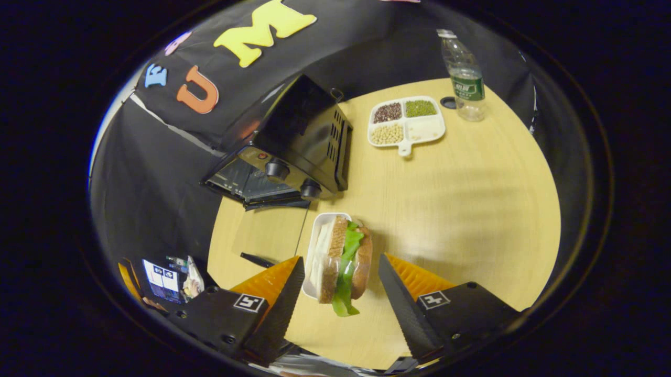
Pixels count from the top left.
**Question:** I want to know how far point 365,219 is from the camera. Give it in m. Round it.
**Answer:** 0.29 metres

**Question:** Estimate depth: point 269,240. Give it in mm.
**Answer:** 403 millimetres

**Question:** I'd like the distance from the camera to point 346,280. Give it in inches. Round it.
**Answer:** 5 inches

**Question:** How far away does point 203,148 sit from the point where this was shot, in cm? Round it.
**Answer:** 96 centimetres

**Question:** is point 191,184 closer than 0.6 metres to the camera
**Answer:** no

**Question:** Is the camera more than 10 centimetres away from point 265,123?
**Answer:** yes

